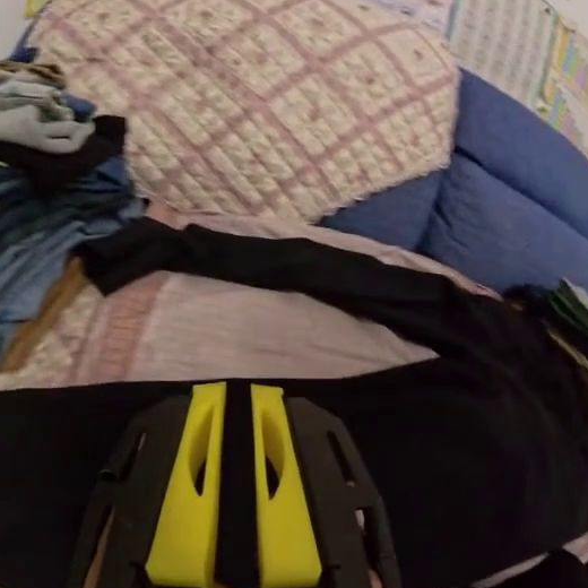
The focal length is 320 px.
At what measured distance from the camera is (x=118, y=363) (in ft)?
1.132

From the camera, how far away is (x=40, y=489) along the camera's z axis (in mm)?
190

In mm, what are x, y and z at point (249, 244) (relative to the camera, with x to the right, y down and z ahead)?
(-79, -92, 589)

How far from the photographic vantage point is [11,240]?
1.019ft

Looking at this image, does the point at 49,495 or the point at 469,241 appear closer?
the point at 49,495

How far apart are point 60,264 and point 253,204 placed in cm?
41.5

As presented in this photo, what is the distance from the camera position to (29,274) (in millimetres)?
354

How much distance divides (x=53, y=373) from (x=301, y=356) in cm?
33.4

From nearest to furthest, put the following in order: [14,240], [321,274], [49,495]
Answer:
[49,495]
[14,240]
[321,274]

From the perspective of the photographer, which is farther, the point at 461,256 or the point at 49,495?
the point at 461,256

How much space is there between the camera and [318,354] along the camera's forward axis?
1.508ft

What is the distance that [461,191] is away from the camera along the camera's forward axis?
32.27 inches

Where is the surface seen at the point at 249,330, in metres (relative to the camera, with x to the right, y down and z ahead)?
(-0.064, 0.052, 0.460)

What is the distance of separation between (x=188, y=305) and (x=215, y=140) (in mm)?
383

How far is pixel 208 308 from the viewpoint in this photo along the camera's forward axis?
1.560ft

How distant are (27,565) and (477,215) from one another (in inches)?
43.45

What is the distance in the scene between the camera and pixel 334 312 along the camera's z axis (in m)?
0.548

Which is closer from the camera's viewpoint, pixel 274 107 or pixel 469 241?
pixel 274 107

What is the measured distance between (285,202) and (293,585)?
2.343ft

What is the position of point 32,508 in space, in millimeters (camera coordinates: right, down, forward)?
(-237, 179, 176)

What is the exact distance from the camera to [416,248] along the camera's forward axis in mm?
879

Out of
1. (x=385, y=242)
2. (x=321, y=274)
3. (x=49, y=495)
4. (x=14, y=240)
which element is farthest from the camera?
(x=385, y=242)

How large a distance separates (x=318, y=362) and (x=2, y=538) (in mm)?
440
